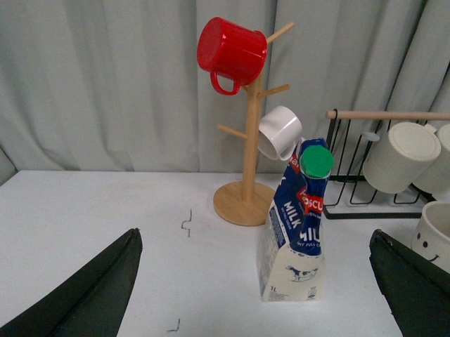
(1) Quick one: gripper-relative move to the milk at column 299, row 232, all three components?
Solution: 2.6 inches to the right, 4.9 inches down, 5.5 inches forward
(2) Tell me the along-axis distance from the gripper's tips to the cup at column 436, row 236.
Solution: 7.3 inches
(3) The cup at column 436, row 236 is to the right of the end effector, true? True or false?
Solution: True
